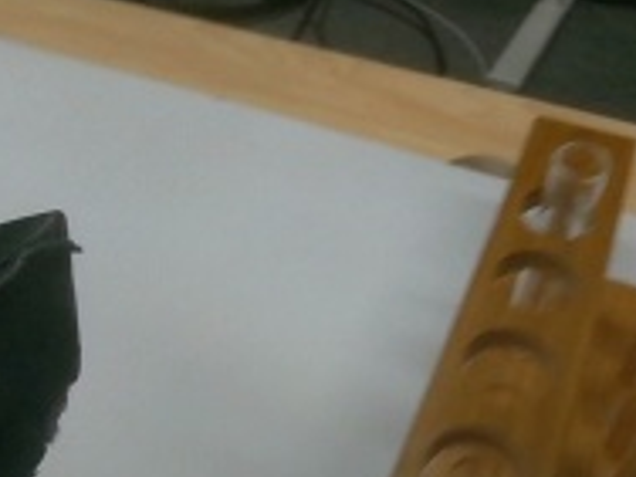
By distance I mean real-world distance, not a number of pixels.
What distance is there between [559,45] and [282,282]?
1421mm

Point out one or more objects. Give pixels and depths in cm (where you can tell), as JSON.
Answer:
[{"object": "clear tube", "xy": [570, 180]}, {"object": "wooden rack", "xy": [512, 370], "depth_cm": 18.4}]

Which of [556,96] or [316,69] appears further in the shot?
[556,96]

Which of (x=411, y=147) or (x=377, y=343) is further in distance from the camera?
(x=411, y=147)

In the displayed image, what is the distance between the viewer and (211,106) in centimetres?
40.6

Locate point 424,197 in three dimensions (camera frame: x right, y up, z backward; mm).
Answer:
(51, 20, -349)

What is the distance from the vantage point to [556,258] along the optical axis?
0.674 ft

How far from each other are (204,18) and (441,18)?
544mm

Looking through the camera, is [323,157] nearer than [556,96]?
Yes

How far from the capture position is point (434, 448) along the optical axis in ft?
0.558

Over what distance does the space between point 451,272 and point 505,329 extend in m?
0.128

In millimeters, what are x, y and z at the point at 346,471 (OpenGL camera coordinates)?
(10, -80, -257)

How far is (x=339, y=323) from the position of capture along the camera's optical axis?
301 mm

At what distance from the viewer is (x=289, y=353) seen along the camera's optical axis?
292 millimetres

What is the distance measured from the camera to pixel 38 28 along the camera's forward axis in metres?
0.511

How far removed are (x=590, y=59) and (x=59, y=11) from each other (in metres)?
1.272

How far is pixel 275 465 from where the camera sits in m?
0.260

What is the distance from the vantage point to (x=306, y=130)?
1.275 ft
